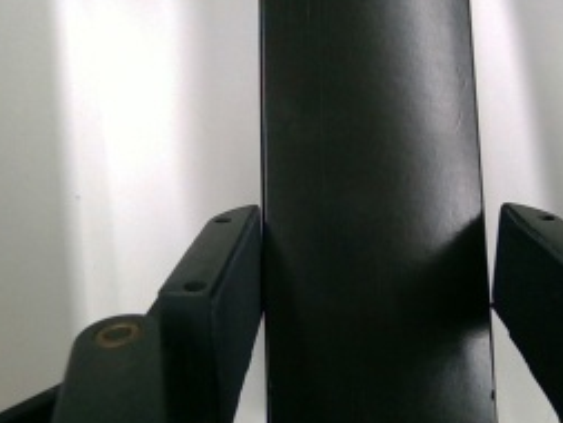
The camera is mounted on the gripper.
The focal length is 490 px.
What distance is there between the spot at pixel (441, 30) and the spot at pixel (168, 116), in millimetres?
99 millimeters.
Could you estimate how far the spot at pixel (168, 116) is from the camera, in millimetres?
164 millimeters.
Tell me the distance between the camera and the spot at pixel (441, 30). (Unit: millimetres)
92 millimeters.
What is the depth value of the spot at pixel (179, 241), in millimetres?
160 millimeters.
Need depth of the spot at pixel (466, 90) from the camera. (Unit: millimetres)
91 millimeters.
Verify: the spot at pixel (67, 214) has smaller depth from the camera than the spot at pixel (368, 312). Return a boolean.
False
